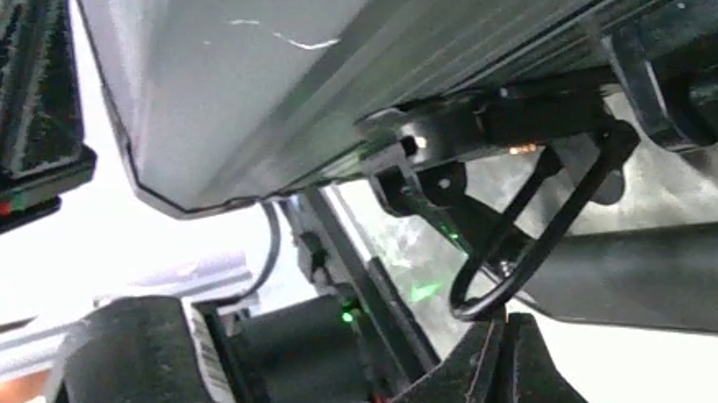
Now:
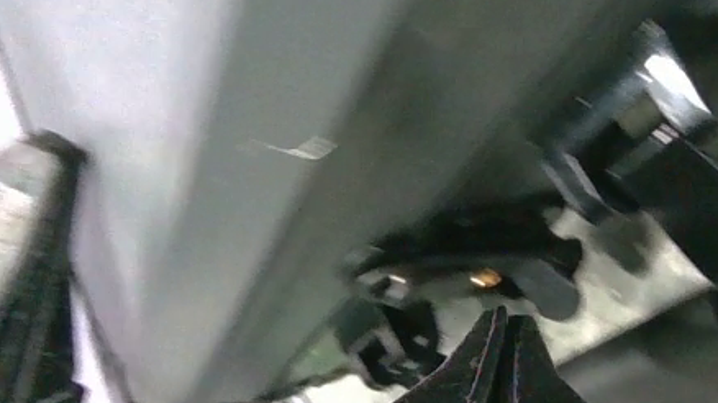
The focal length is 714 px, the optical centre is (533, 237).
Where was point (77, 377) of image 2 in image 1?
[84, 138]
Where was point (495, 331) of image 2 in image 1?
on the gripper
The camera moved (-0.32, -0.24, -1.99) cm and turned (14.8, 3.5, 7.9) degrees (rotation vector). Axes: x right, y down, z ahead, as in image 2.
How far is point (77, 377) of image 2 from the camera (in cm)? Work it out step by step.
Same point in image 1: (84, 138)
Lens distortion: small
Without the rotation = (84, 138) rotated by (-14.8, -3.5, -7.9) degrees = (19, 392)
Disparity in x = 19 - 77 = -58 px
Pixels from centre = 19 - 533 = -514 px
Depth = (focal length * move right - pixels from centre * move ahead) / disparity = (714 * (-0.32) - (-514) * (-1.99)) / (-58) = (-228.48 - 1022.86) / (-58) = -1251.34 / (-58) = 21.6 cm
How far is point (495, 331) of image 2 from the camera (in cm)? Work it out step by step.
Same point in image 1: it moves with the camera, so can't triangulate
Depth ≈ 12.7 cm
